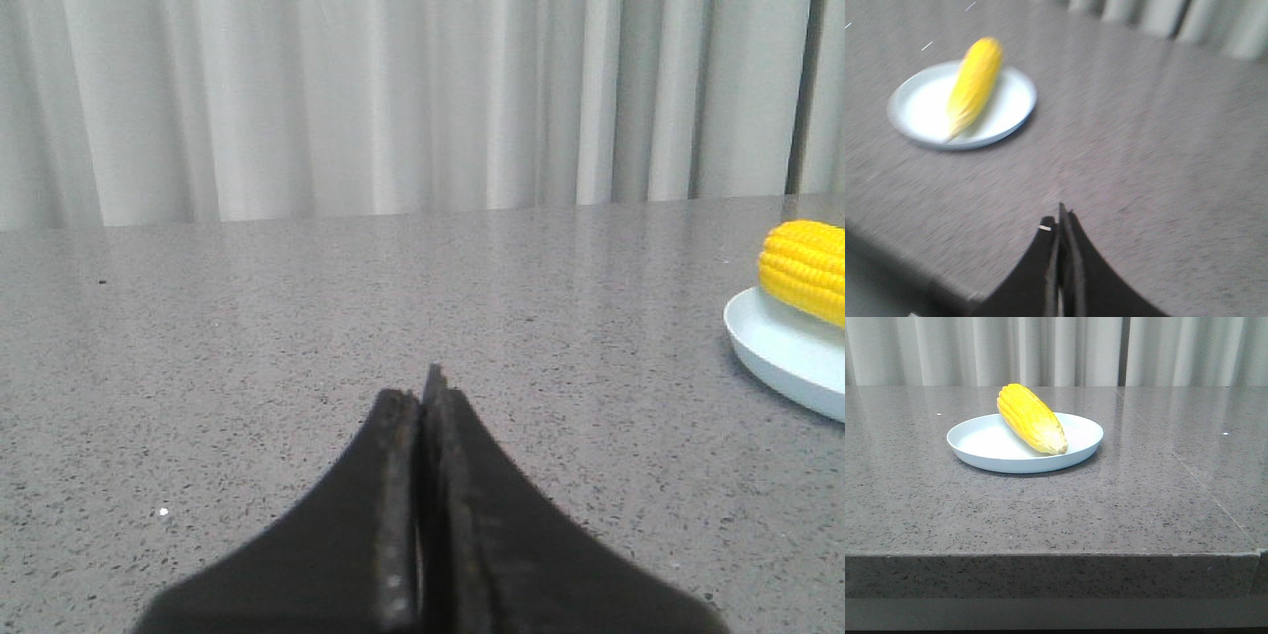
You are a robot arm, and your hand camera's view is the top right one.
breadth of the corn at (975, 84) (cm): 5
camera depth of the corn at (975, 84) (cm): 42
